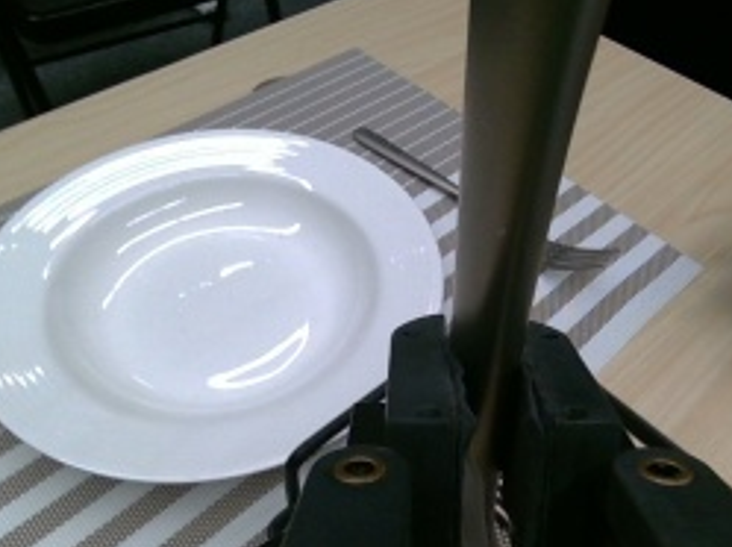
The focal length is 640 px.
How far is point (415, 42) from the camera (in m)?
0.494
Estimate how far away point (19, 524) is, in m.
0.253
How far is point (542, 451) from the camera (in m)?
0.078
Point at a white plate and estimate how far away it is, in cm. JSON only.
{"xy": [201, 283], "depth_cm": 32.4}
